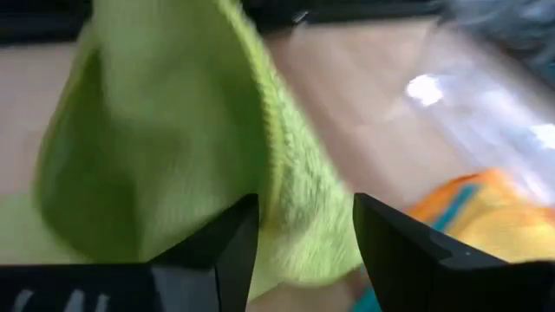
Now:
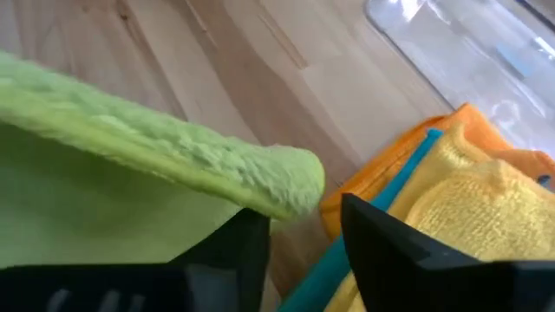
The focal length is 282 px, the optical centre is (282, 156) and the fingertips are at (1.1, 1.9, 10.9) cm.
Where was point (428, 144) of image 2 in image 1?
[467, 193]
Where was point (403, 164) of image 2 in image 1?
[443, 208]
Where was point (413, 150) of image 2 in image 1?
[451, 197]
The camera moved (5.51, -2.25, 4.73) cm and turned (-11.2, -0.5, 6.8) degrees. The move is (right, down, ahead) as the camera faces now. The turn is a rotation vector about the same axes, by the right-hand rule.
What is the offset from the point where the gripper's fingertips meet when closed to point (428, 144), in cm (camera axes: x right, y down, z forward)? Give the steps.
Match in image 1: (467, 193)
Lens distortion: small
With the camera's turn undone = (467, 193) rotated by (11.2, 0.5, -6.8) degrees = (471, 115)
Disparity in x = 471 − 428 = 43 px
Pixels from centre = 471 − 282 = 189 px
Depth = (focal length × move right − pixels from centre × move ahead) ÷ disparity = (282 × 5.51 − 189 × 4.73) ÷ 43 = (1553.82 − 893.97) ÷ 43 = 659.85 ÷ 43 = 15.3 cm
Right of the camera = (x − centre x) × depth ÷ focal length = (428 − 282) × 15.3 ÷ 282 = 7.9 cm
Down from the camera = (y − centre y) × depth ÷ focal length = (144 − 156) × 15.3 ÷ 282 = -0.7 cm
Offset = (right, down, depth) − fingertips = (7.9, -0.7, 15.3) − (1.1, 1.9, 10.9) = (6.8, -2.6, 4.4) cm
Between the fingers? no
